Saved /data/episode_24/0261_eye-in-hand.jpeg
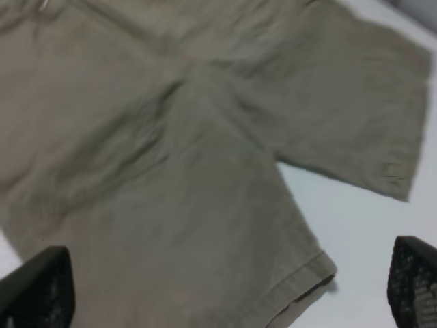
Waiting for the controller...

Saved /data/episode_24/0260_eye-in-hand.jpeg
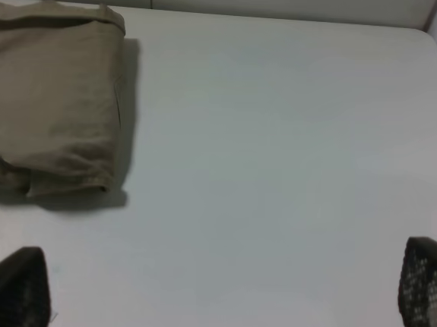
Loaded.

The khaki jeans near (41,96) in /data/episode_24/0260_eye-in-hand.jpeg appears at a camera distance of 18.8 inches.
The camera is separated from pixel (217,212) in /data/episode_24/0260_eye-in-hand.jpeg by 17.4 inches.
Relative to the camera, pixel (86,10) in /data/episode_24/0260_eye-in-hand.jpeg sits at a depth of 22.1 inches.
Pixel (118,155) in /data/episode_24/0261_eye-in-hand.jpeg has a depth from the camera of 15.2 inches.
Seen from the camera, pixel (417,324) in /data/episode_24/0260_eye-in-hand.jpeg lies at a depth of 4.5 inches.
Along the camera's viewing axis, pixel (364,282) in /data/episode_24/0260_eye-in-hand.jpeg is 16.0 inches out.
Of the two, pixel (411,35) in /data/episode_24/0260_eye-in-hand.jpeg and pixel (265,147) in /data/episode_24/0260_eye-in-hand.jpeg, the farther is pixel (411,35) in /data/episode_24/0260_eye-in-hand.jpeg.
